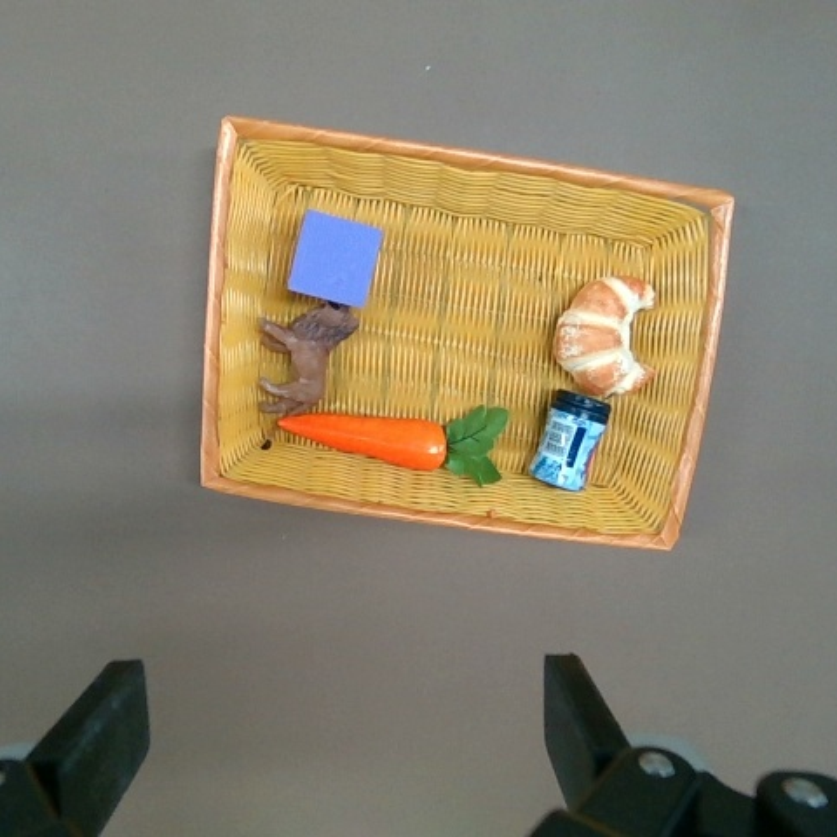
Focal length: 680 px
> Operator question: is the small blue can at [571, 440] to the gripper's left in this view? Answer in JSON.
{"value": false}
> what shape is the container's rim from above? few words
roughly rectangular
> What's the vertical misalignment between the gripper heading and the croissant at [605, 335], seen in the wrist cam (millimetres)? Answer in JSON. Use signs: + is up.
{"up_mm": 84}
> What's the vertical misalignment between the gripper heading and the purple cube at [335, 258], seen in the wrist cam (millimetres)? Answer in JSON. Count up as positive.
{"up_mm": 140}
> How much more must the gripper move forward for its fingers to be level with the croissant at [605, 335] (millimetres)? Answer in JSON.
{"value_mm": 385}
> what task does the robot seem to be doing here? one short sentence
It looks like a pick-and-place task with assorted items in a container.
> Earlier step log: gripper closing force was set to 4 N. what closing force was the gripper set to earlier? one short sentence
The gripper closing force was set to 4 N.
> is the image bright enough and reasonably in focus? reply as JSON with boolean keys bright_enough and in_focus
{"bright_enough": true, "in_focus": true}
